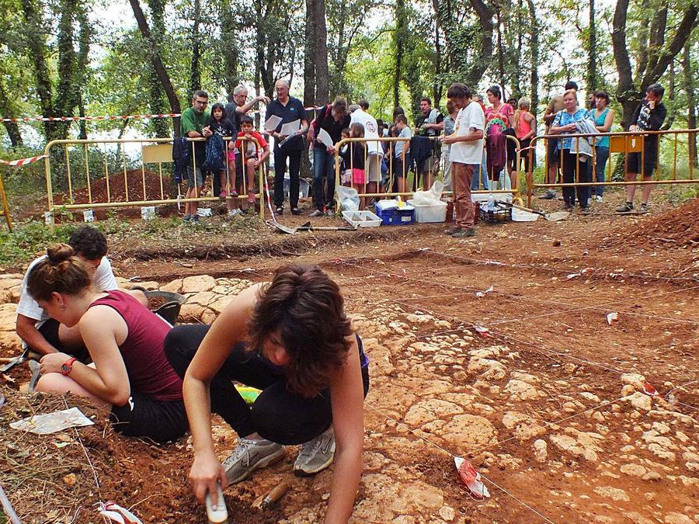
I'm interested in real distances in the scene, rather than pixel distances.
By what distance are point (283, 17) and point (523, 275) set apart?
1165 centimetres

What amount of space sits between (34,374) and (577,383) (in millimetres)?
2583

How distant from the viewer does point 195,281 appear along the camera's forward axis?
183 inches

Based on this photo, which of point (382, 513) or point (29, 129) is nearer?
point (382, 513)

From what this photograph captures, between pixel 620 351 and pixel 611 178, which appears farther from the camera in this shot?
pixel 611 178

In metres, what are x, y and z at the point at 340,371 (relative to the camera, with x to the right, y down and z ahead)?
(-0.03, 0.32, 1.62)

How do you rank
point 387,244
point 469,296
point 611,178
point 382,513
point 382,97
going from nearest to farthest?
point 382,513
point 469,296
point 387,244
point 611,178
point 382,97

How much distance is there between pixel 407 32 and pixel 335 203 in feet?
36.5

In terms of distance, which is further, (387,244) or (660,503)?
(387,244)

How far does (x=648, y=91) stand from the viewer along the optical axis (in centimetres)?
785

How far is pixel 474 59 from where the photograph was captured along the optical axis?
13.1 meters

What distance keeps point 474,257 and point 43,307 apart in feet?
14.3

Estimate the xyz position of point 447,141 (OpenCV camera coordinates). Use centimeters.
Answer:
(117, -145, 675)

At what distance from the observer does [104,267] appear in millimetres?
3212

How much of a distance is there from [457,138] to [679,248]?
261cm

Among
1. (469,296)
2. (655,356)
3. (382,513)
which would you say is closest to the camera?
(382,513)

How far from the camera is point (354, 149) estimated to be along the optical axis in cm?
792

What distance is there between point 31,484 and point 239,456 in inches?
27.5

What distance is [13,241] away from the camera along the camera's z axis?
6.04 m

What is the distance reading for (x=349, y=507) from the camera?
1617 millimetres

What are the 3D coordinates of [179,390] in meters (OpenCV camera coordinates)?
(-0.74, 0.56, 2.35)

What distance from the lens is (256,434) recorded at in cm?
214

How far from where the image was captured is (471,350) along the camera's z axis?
320cm
